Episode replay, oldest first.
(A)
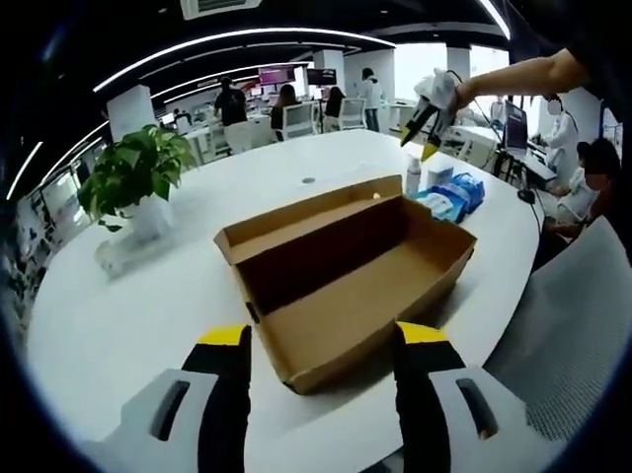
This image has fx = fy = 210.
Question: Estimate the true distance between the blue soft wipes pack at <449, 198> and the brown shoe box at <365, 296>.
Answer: Around 324mm.

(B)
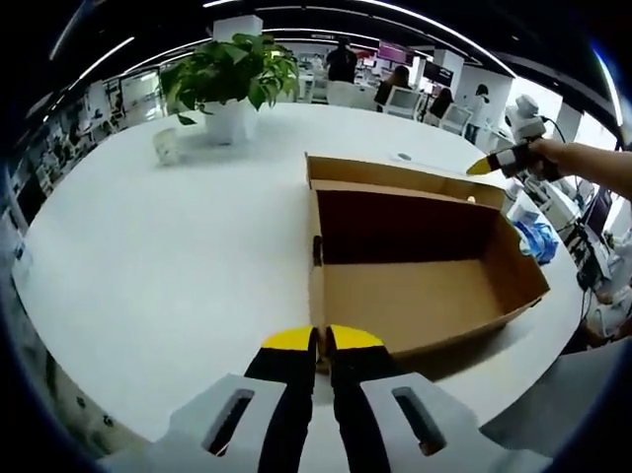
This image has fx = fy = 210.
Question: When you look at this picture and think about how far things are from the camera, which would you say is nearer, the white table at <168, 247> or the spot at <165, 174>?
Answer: The white table at <168, 247>.

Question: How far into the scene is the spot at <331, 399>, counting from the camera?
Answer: Around 146mm.

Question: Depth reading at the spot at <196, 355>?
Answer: Around 154mm.

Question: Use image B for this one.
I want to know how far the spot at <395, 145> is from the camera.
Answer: Around 579mm.

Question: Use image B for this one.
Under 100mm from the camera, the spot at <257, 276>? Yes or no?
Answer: No.

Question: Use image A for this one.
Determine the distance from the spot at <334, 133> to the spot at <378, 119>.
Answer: Around 3202mm.

